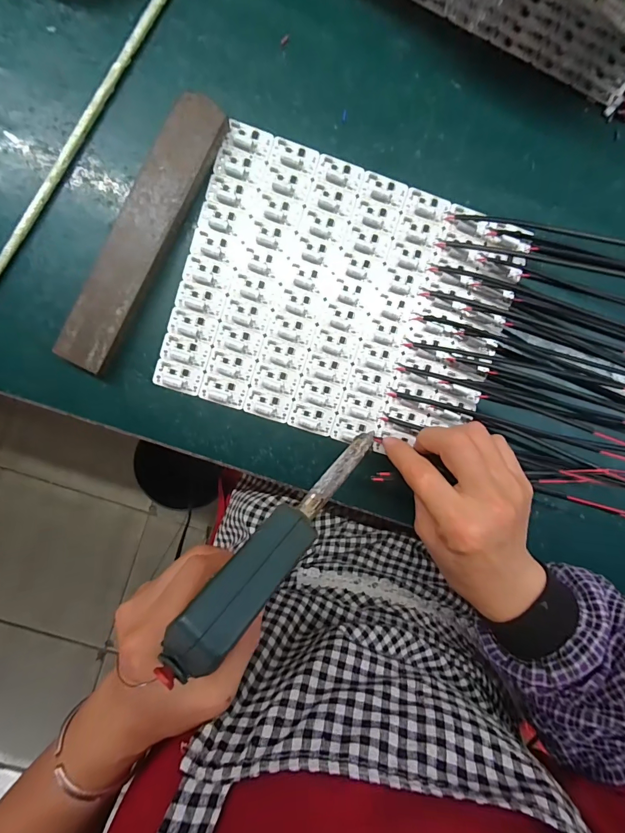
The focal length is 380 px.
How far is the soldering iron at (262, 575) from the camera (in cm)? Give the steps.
Opposite edges: (373, 439), (156, 677)
Real span across the view ≈ 18.6 cm
Apparent span = √((373 − 156)² + (677 − 439)²) = 322 px
Distance from the camera = focal length × real span ÷ apparent span = 380 × 18.6 ÷ 322 = 22.0 cm
